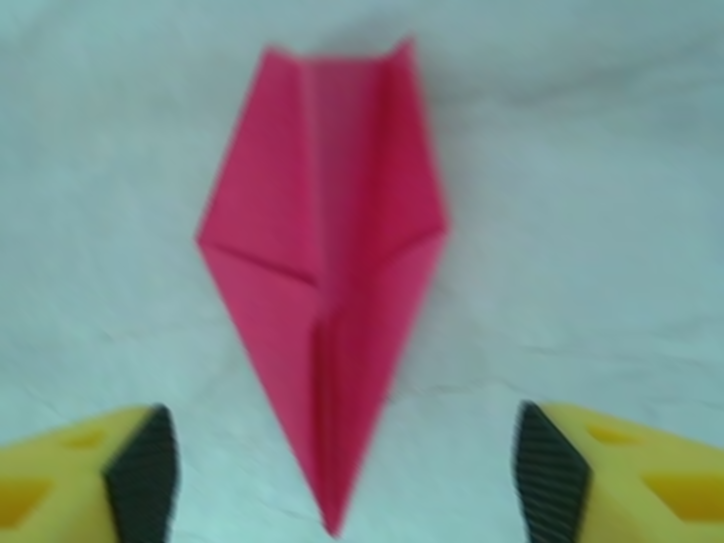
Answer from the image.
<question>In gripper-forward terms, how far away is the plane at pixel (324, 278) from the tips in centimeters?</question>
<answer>15.9 cm</answer>
